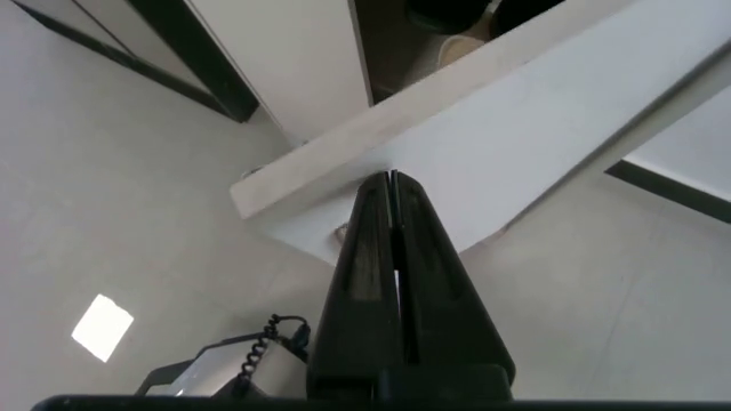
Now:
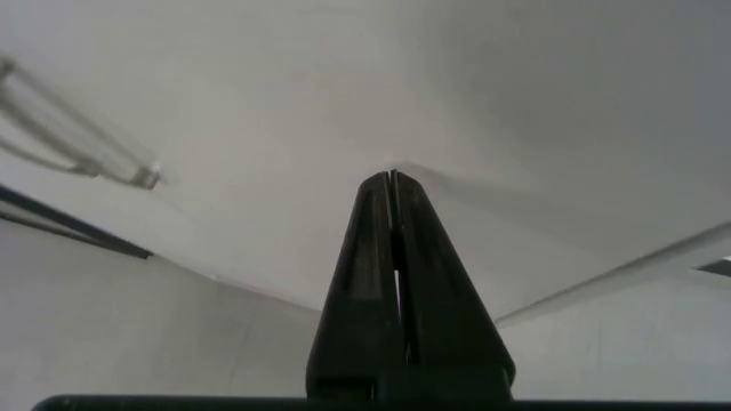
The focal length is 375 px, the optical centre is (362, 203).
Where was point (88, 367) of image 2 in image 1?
[190, 197]
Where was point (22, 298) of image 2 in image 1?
[141, 134]
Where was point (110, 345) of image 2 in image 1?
[208, 184]
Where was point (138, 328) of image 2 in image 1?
[232, 175]
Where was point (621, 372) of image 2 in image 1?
[650, 296]
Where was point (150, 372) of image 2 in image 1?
[238, 212]
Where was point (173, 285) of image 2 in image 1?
[263, 147]
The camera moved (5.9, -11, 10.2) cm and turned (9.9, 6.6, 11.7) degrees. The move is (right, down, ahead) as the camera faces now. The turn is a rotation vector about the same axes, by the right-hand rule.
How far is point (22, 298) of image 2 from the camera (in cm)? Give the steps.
Same point in image 1: (141, 134)
Lens distortion: small
Without the rotation = (141, 134) rotated by (-9.9, -6.6, -11.7) degrees = (77, 250)
Parallax in x = 77 − 22 = 55 px
Pixels from centre = 77 − 362 = -285 px
Depth = (focal length × move right − pixels from centre × move ahead) / parallax = (375 × 5.9 − (-285) × 10.2) / 55 = (2212.5 − (-2907)) / 55 = 5119.5 / 55 = 93.1 cm
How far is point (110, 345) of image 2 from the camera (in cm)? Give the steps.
Same point in image 1: (208, 184)
Lens distortion: small
Without the rotation = (208, 184) rotated by (-9.9, -6.6, -11.7) degrees = (158, 288)
Parallax in y = 288 − 345 = -57 px
Pixels from centre = 288 − 203 = 85 px
Depth = (focal length × move down − pixels from centre × move ahead) / parallax = (375 × (-11) − 85 × 10.2) / (-57) = (-4125 − 867) / (-57) = -4992 / (-57) = 87.6 cm
